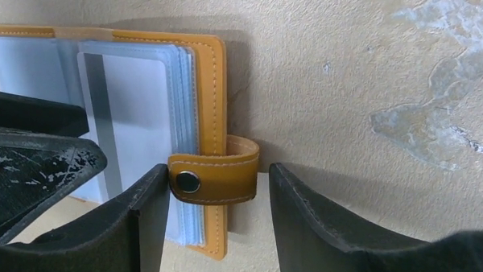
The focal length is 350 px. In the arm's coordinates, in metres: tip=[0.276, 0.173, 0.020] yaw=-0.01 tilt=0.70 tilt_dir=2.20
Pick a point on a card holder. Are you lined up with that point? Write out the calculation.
Card holder: at (220, 169)
Spot straight below the gripper: (219, 170)
Offset right in the image ≈ 0.007 m
Offset up in the image ≈ 0.008 m
Image right, in the arm's axes = (cos(yaw), sin(yaw)) = (cos(-0.01), sin(-0.01)) = (1.000, -0.010)
Image up, in the arm's axes = (-sin(yaw), cos(yaw)) = (0.010, 1.000)
Move = offset right · image right + offset up · image up = 0.007 · (1.000, -0.010) + 0.008 · (0.010, 1.000) = (0.007, 0.008) m
New position = tip + move = (0.276, 0.173) + (0.007, 0.008) = (0.283, 0.181) m
Length of the move = √(0.007² + 0.008²) = 0.011 m
Lined up (within 0.02 m)? 0.011 < 0.02, so yes
